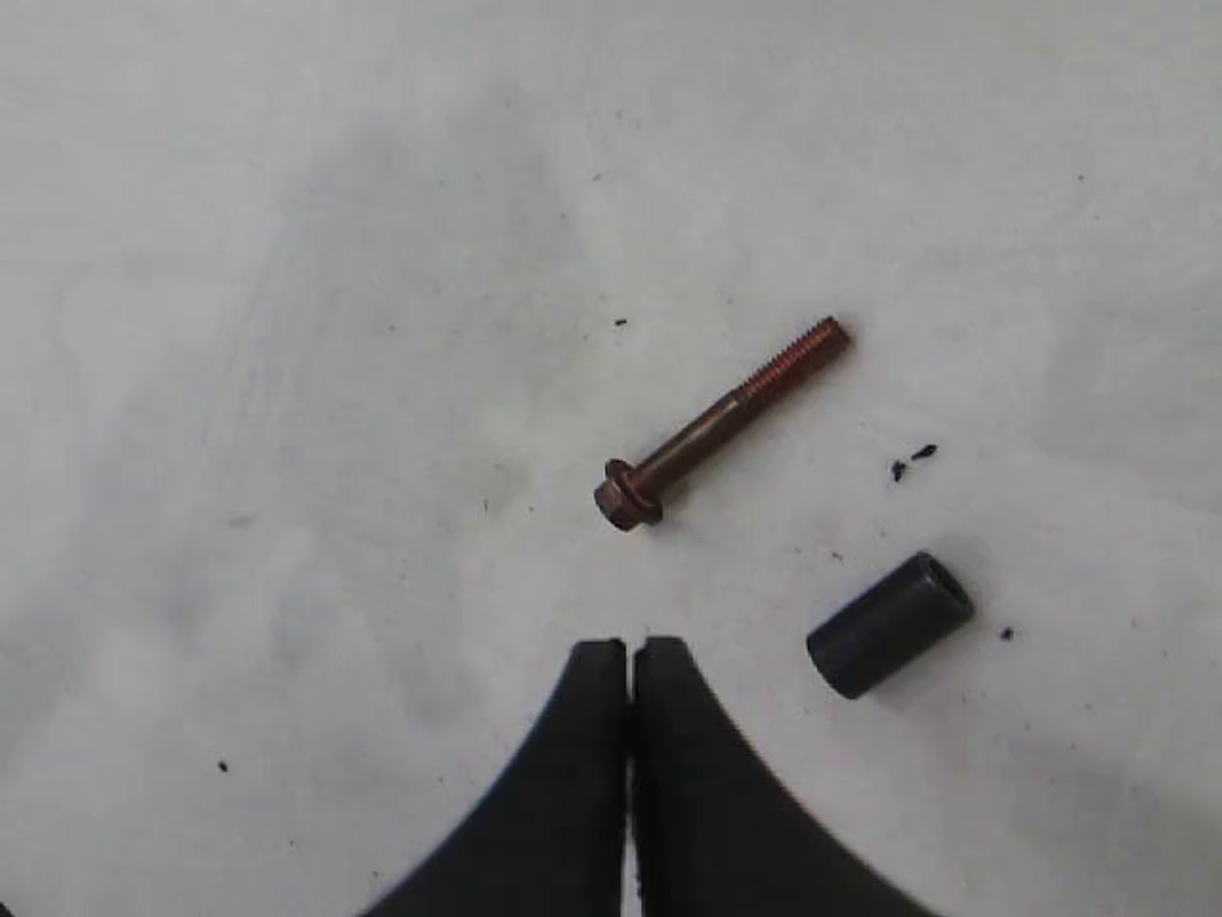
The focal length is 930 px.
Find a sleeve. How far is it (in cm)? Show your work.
Location: (892, 625)
Opposite edges: (821, 676), (954, 579)
Apparent span = sqrt((954 - 821)**2 + (676 - 579)**2) = 165 px
Actual span ~ 3.5 cm
Distance = focal length * actual span / apparent span = 930 * 3.5 / 165 = 19.7 cm
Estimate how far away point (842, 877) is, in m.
0.069
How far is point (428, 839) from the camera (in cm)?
27.6
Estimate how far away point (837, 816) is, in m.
0.221
